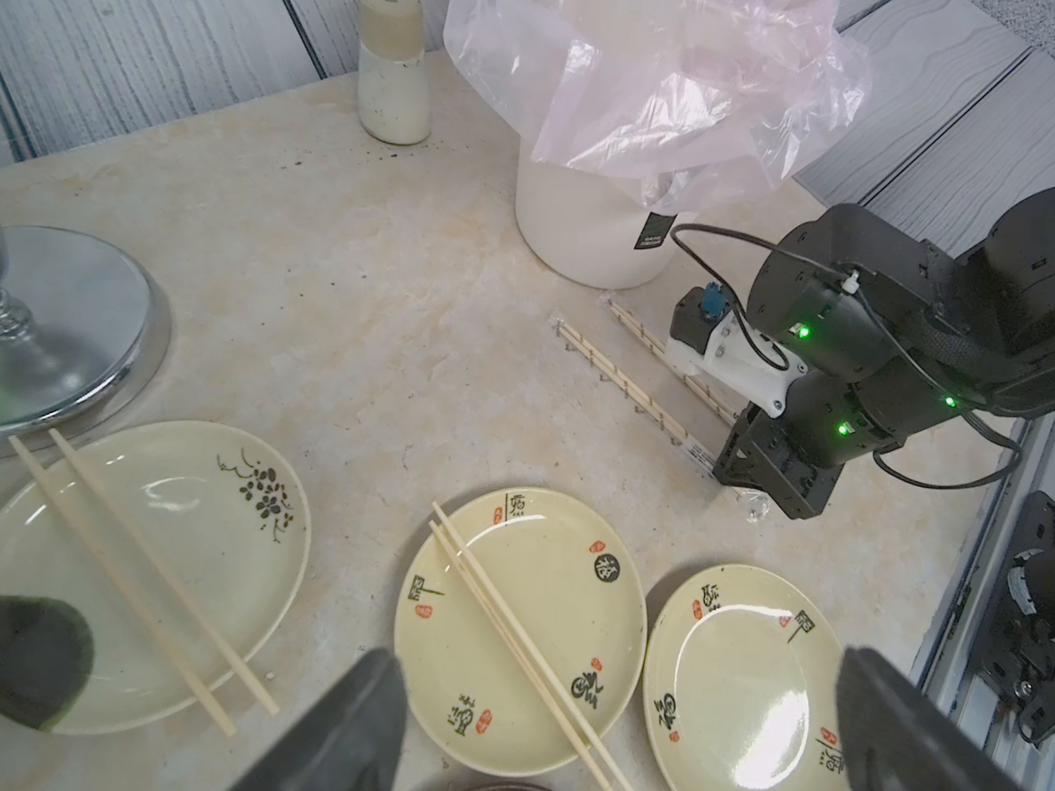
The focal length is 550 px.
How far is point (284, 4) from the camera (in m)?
0.47
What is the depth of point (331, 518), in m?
0.34
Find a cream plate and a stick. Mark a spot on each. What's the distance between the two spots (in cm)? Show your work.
Cream plate: pixel (63, 663), depth ≈ 26.7 cm
Stick: pixel (31, 463), depth ≈ 29.1 cm
Gap across the image ≈ 9.7 cm
Depth gap = 29.1 − 26.7 = 2.4 cm
Total distance = √(gap across the image² + depth gap²) = √(9.7² + 2.4²) = 10.0 cm
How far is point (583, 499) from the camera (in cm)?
39.0
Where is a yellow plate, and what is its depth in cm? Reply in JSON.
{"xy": [743, 646], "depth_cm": 36.6}
